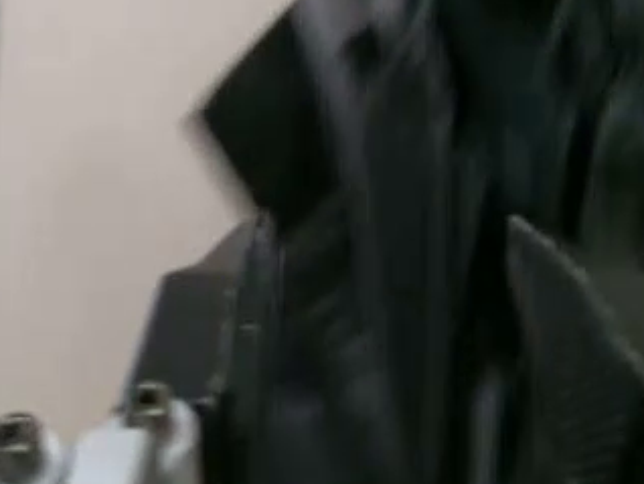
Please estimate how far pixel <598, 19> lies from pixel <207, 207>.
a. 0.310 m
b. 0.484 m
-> a
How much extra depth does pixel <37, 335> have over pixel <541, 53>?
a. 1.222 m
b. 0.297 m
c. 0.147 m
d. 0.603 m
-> b
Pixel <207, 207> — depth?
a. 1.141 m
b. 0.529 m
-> b
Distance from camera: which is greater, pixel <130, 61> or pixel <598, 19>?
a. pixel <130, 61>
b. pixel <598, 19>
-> a
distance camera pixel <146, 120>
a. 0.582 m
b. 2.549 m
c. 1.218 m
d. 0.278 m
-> a
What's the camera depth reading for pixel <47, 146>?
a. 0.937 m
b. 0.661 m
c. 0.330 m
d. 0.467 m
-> b
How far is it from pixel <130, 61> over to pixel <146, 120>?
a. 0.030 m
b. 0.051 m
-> b
